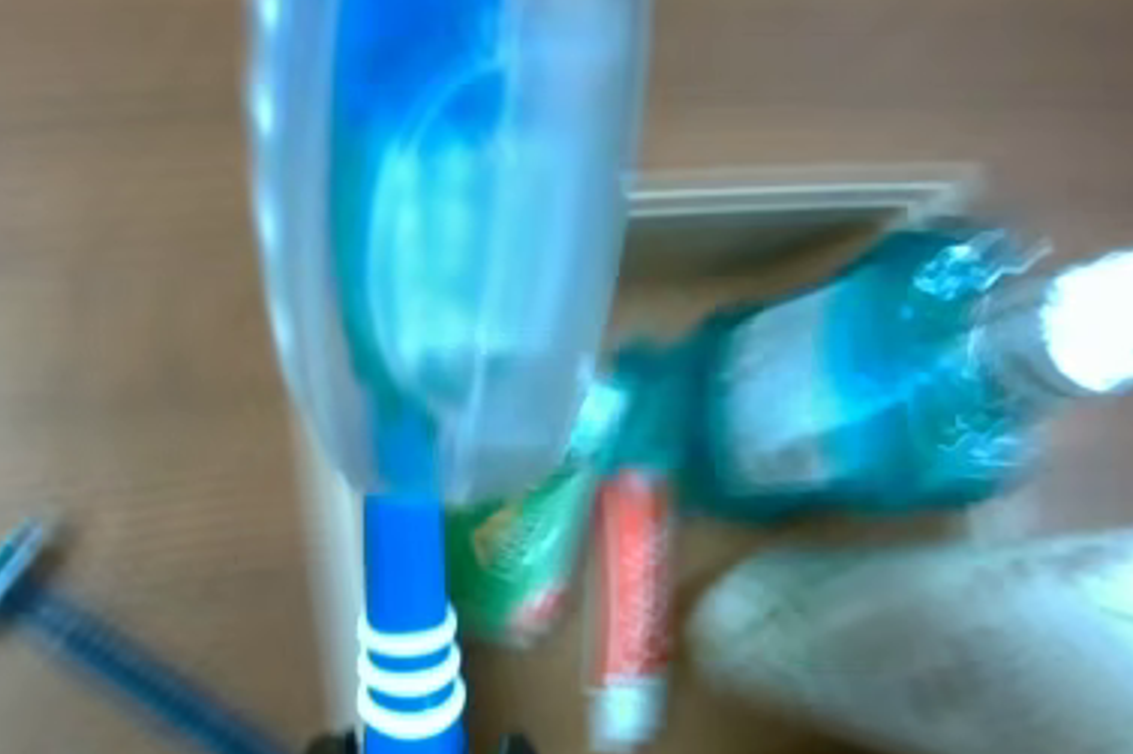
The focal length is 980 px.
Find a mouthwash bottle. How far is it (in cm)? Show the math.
Location: (885, 386)
Edge pixels: (945, 227), (962, 503)
Size in pixels = sqrt((962 - 945)^2 + (503 - 227)^2) = 277 px
Physical size ≈ 7.3 cm
Depth = focal length * physical size / size in pixels = 980 * 7.3 / 277 = 25.8 cm
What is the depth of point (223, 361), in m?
0.324
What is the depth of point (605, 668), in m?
0.342
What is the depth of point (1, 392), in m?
0.308
